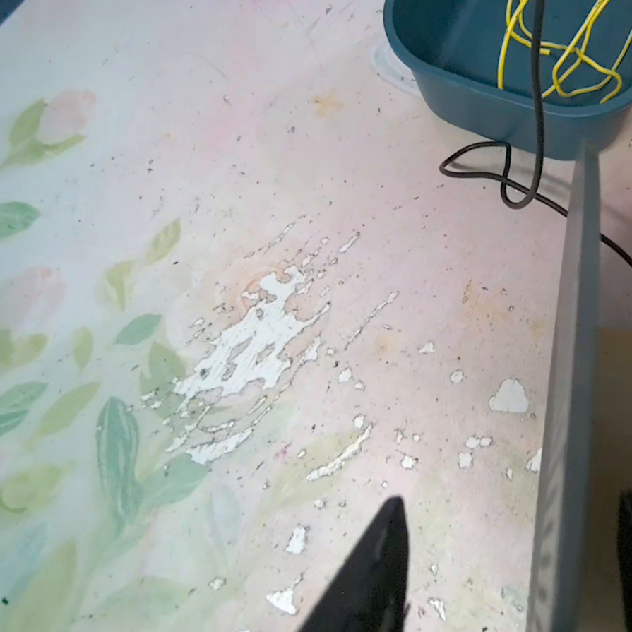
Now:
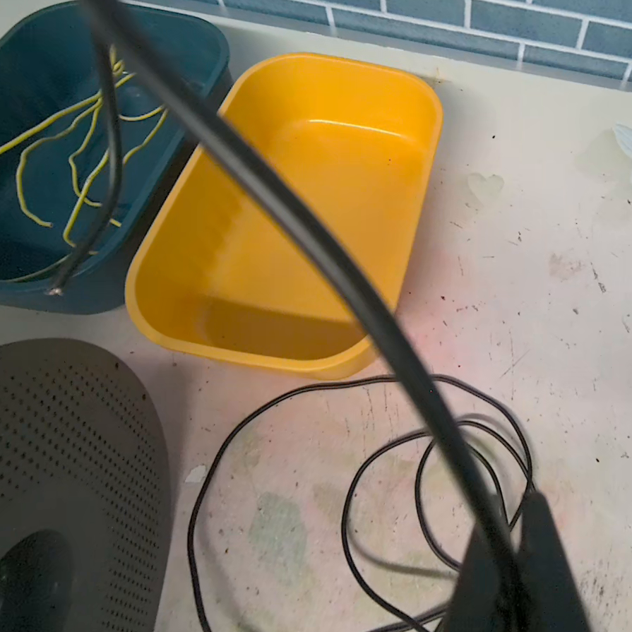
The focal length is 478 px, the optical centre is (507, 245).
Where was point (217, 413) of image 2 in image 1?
out of view
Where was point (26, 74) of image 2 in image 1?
out of view
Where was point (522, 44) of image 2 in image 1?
out of view
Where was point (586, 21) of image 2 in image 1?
out of view
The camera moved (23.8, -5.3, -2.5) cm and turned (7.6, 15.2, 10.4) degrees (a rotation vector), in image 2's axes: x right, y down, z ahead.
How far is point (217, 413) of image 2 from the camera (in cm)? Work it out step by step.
Same point in image 1: out of view, so can't triangulate
Depth by eye ≈ 32.1 cm
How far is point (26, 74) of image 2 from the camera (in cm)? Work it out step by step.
Same point in image 1: out of view, so can't triangulate
Depth by eye ≈ 38.2 cm
